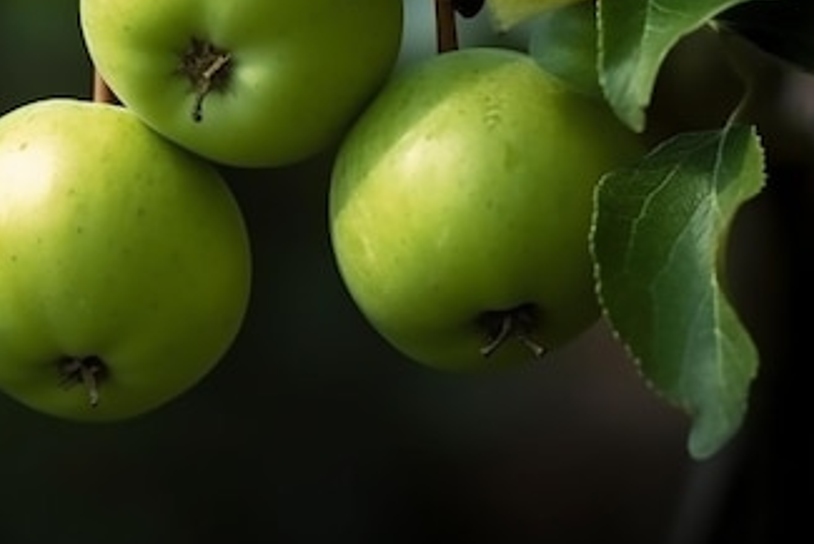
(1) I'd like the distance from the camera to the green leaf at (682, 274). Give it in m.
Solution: 0.626
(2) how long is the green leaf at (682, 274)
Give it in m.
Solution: 0.065
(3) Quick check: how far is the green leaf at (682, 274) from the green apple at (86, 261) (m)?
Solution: 0.129
